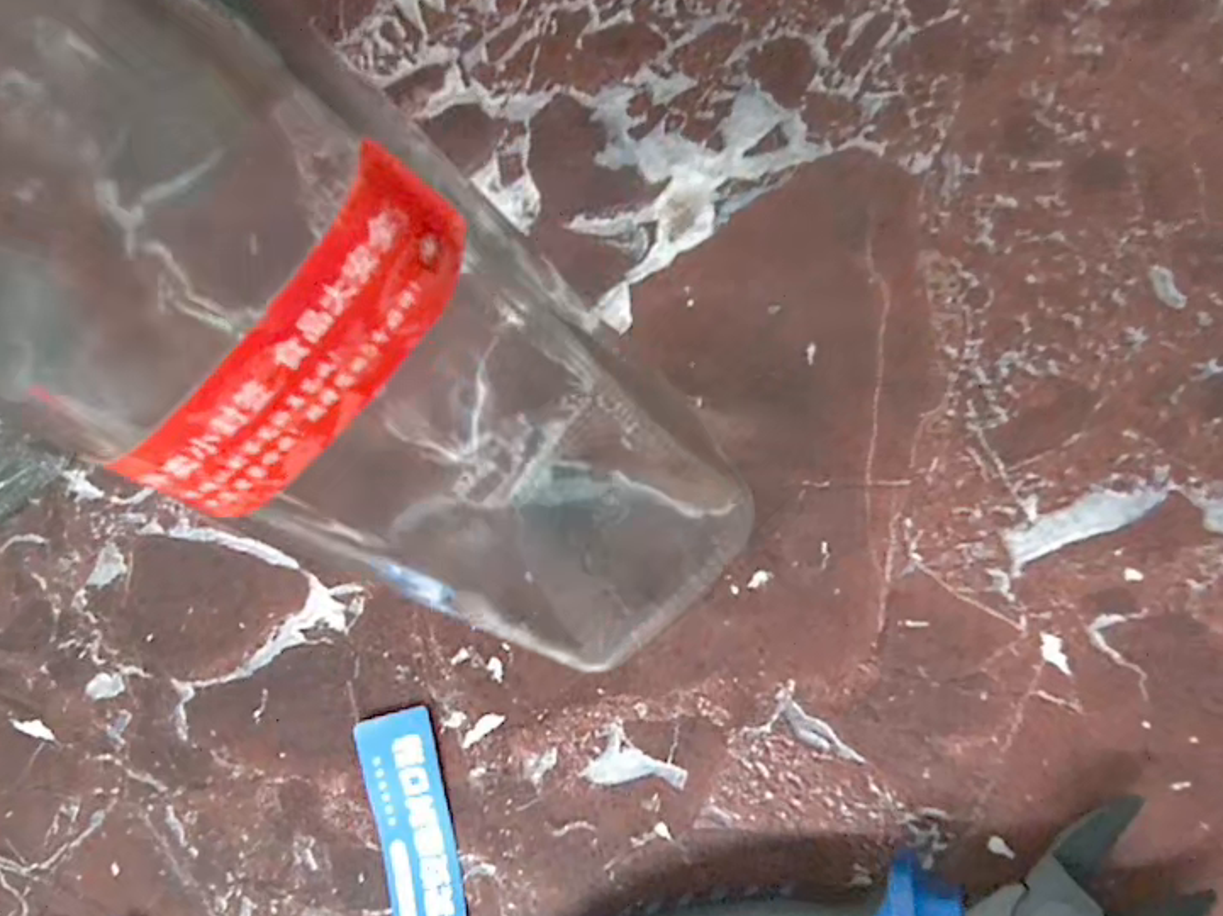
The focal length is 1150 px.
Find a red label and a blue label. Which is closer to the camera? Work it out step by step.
Red label: at (368, 290), depth ≈ 14.1 cm
Blue label: at (402, 764), depth ≈ 29.0 cm
Depths: 14.1 < 29.0
Answer: red label
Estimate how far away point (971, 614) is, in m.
0.25
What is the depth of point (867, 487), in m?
0.26
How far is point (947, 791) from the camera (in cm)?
25.0
